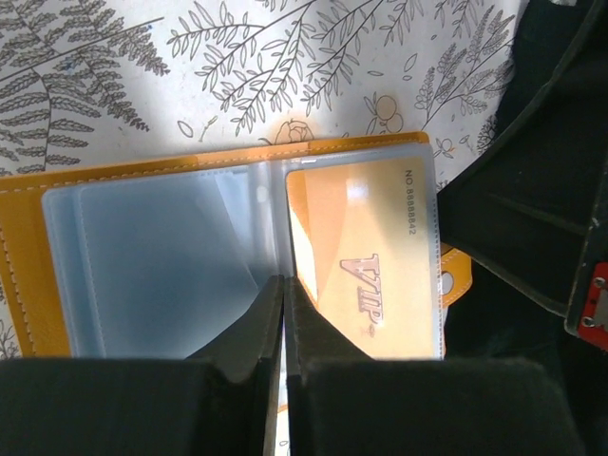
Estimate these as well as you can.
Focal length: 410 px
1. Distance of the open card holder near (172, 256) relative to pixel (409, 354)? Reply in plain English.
Straight-line distance, pixel (409, 354) to the open card holder near (172, 256): 101 millimeters.
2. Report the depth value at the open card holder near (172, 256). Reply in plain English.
The open card holder near (172, 256) sits 128 millimeters from the camera.
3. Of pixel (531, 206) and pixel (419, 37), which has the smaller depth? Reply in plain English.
Pixel (531, 206) and pixel (419, 37) differ in depth, and the closer of them is pixel (531, 206).
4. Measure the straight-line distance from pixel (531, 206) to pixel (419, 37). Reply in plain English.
Between pixel (531, 206) and pixel (419, 37), the distance is 86 millimeters.
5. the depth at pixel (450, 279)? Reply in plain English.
The distance from the camera to pixel (450, 279) comes out to 175 millimeters.
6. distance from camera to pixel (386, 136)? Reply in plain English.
The distance from the camera to pixel (386, 136) comes out to 168 millimeters.
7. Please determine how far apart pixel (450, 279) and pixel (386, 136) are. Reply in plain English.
In the real scene, pixel (450, 279) and pixel (386, 136) are separated by 66 millimeters, point to point.
